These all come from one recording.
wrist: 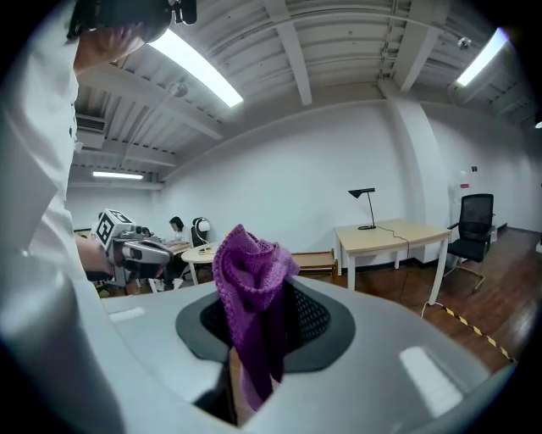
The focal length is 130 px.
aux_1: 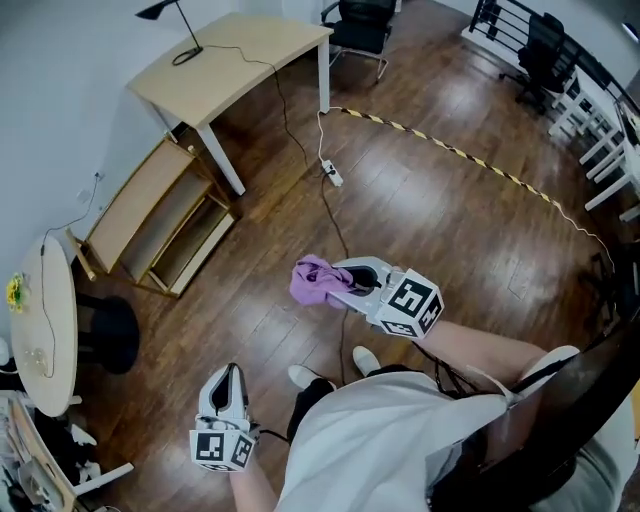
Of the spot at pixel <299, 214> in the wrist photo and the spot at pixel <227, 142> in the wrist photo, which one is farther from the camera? The spot at pixel <227, 142> in the wrist photo.
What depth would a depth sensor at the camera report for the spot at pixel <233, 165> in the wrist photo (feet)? 7.0ft.
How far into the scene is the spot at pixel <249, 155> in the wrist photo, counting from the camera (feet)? 6.6ft.
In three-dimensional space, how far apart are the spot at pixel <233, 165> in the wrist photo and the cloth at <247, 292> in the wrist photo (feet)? 7.7ft.
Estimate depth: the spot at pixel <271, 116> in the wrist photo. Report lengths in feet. 5.6ft.
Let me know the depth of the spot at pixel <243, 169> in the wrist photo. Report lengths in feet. 6.8ft.
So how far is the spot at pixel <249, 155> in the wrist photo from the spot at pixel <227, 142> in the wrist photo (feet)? 1.8ft.
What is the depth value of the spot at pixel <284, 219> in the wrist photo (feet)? 6.2ft.
